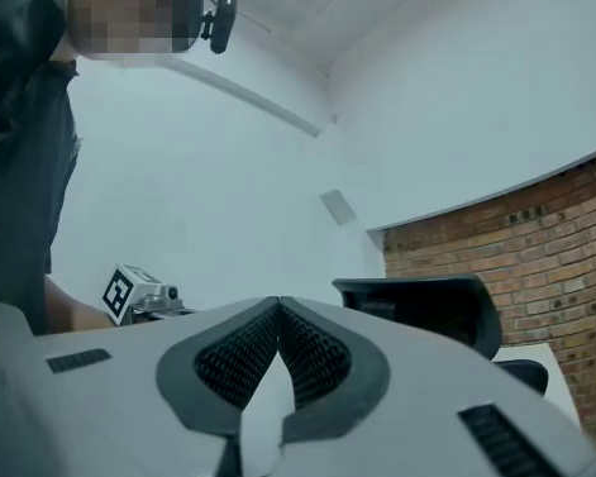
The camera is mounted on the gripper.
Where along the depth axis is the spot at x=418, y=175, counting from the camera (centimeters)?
90.5 cm.
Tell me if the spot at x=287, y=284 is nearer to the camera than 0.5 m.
Nope.
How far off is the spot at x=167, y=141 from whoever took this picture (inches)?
24.2 in.
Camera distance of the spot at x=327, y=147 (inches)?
49.8 in.
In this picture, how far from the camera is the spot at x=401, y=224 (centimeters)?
104.0 cm.
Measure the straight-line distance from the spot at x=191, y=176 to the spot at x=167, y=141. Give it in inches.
7.4 in.
